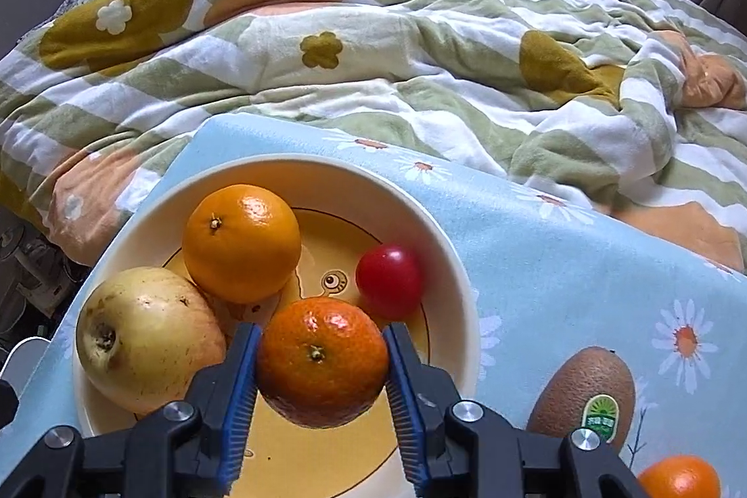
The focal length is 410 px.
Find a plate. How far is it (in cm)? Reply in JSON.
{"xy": [311, 492], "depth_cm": 15.5}
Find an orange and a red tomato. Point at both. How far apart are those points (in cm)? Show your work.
Orange: at (242, 246), depth ≈ 17.4 cm
Red tomato: at (388, 276), depth ≈ 17.7 cm
Offset across the image ≈ 6.5 cm
Depth offset = 17.7 − 17.4 = 0.3 cm
Straight-line distance = √(offset across the image² + depth offset²) = √(6.5² + 0.3²) = 6.5 cm
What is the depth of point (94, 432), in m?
0.158
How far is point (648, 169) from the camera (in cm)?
35.8
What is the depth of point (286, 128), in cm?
29.9
